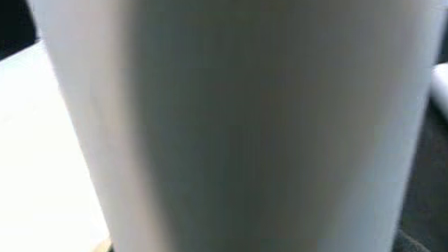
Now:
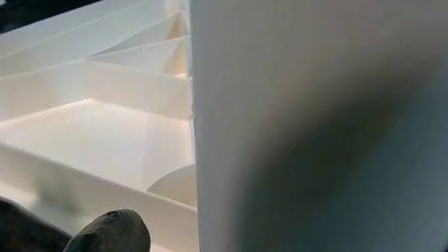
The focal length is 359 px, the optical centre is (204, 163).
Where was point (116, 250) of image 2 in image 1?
on the gripper
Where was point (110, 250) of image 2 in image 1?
on the gripper
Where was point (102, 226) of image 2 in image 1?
on the gripper
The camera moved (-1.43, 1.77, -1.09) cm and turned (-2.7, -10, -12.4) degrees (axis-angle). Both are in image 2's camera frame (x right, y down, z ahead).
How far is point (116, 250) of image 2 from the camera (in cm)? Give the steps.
Match in image 1: it moves with the camera, so can't triangulate
Estimated depth ≈ 7.2 cm
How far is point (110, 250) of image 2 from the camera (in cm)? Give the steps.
Match in image 1: it moves with the camera, so can't triangulate
Estimated depth ≈ 7.1 cm
